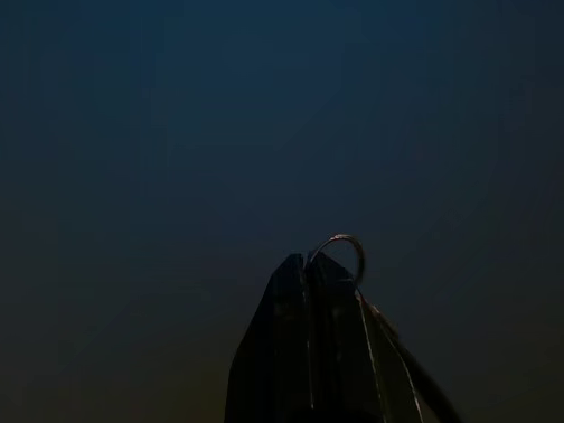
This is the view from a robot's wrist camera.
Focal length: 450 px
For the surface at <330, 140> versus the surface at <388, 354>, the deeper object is the surface at <330, 140>.
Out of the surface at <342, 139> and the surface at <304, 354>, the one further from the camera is the surface at <342, 139>.
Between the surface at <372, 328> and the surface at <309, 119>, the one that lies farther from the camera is the surface at <309, 119>.
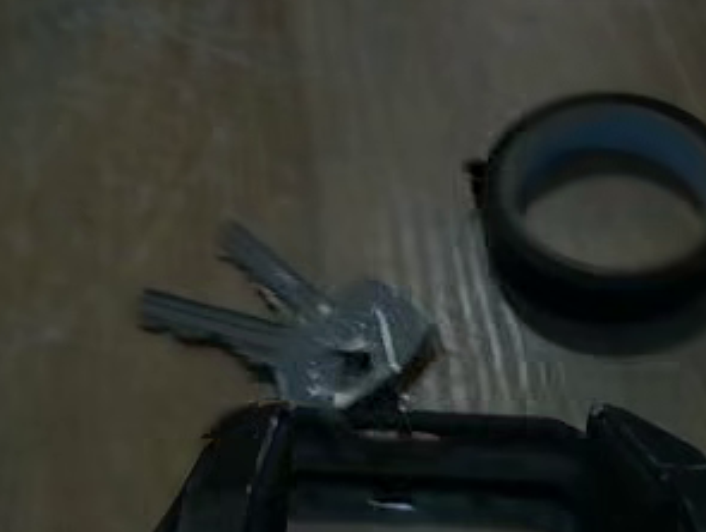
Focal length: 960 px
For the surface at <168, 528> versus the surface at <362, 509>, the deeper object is the surface at <362, 509>.
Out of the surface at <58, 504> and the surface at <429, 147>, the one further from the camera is the surface at <429, 147>.
